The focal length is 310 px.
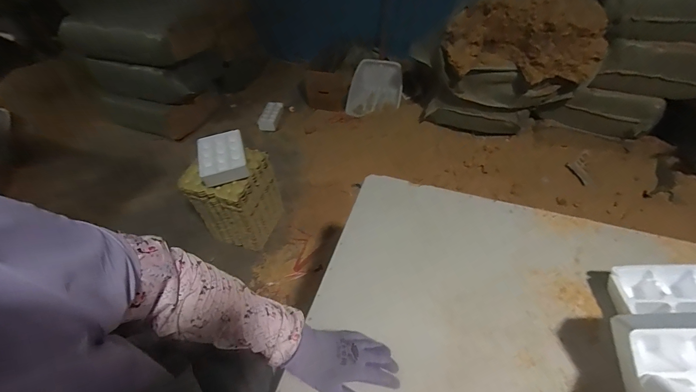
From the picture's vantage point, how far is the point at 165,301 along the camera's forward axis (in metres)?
0.333

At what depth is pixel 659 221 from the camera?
1.541m

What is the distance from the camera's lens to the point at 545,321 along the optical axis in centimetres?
60.4

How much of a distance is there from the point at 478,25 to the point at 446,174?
817mm

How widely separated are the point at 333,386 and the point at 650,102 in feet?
7.082

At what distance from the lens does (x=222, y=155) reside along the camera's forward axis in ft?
4.454

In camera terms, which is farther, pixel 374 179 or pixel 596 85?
pixel 596 85

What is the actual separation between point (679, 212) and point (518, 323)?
1579 millimetres

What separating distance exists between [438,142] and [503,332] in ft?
5.562

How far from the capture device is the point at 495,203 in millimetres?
796

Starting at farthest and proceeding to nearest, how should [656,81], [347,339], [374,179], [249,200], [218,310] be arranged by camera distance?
[656,81] > [249,200] > [374,179] > [347,339] > [218,310]

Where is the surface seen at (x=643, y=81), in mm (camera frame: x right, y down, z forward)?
(1528, -593, 1578)

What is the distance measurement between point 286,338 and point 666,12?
6.742ft

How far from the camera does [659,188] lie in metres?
1.560

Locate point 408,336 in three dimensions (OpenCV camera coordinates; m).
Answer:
(0.121, 0.282, 0.612)

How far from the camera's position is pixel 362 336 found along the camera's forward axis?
0.486 m

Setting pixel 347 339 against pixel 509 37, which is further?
pixel 509 37

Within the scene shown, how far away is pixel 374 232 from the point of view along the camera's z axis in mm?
748

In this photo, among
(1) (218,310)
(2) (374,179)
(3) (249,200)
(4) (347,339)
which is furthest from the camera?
(3) (249,200)

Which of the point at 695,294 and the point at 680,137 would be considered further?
the point at 680,137

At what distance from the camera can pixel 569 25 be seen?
1391 millimetres

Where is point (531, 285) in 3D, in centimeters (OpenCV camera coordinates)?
(39.5, 19.1, 65.7)

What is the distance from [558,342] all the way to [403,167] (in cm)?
164.0
